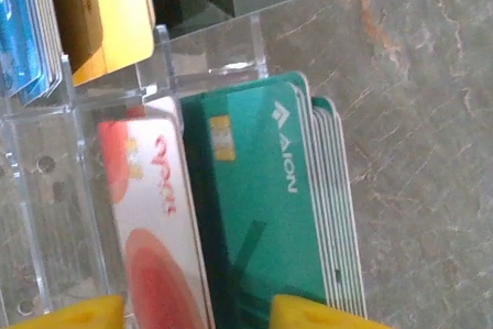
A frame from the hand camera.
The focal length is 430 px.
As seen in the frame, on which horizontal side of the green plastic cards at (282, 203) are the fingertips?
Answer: left
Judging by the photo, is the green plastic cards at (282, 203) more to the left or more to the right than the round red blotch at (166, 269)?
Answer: right
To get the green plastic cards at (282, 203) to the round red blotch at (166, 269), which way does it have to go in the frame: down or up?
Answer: down
